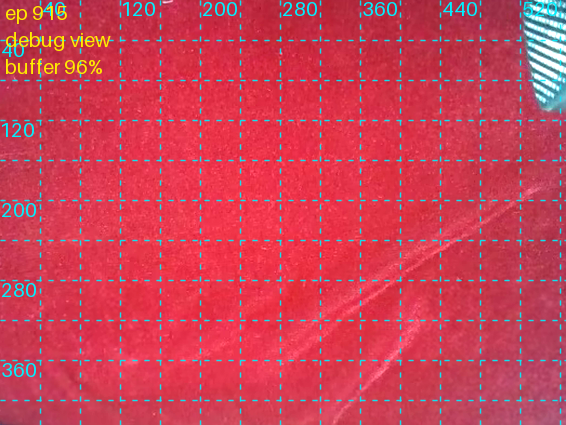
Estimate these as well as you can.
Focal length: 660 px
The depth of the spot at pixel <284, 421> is 53.4 cm.
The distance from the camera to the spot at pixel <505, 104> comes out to 38.5 cm.
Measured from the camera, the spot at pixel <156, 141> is 39.6 cm away.
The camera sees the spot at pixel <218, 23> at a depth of 35.8 cm.
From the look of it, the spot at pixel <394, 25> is 36.0 cm from the camera.
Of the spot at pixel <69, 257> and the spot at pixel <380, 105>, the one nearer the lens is the spot at pixel <380, 105>.
